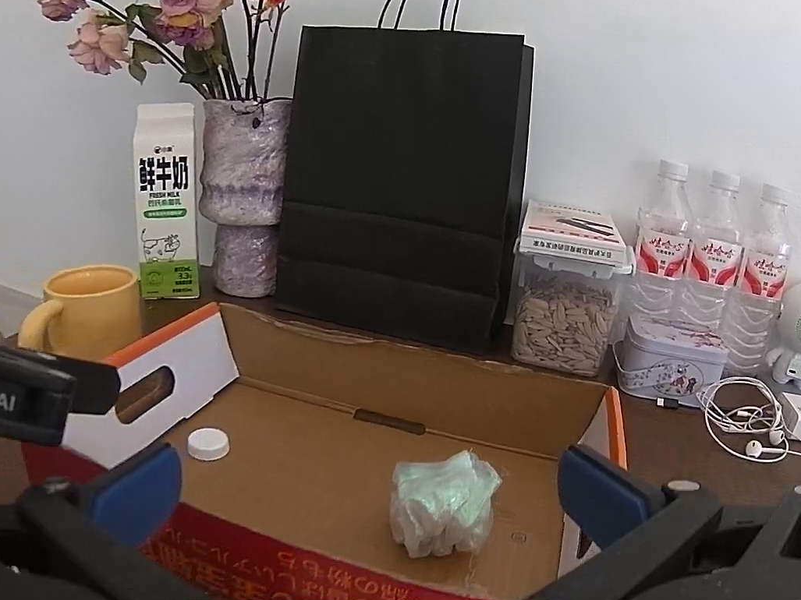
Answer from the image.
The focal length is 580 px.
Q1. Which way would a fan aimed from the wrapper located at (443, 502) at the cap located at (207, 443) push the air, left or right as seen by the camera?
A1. left

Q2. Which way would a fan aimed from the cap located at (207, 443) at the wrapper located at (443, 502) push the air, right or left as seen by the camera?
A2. right

